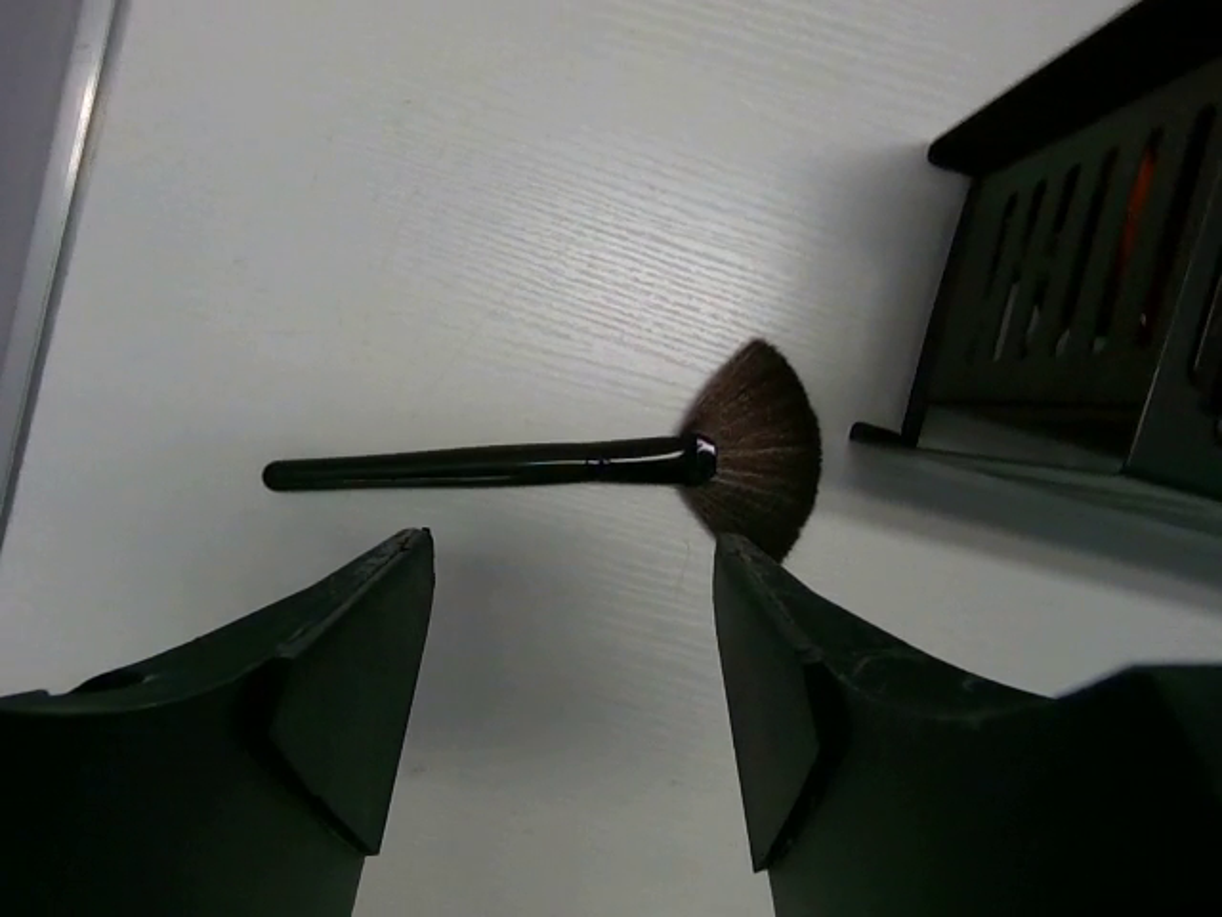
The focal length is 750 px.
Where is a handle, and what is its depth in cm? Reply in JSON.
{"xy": [663, 459], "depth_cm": 25.6}
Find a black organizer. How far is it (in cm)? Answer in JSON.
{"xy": [1072, 367], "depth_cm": 17.1}
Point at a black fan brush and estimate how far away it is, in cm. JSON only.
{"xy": [745, 457], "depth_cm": 25.8}
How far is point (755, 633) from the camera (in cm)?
10.8
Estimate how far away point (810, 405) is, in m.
0.260
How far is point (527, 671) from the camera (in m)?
0.266
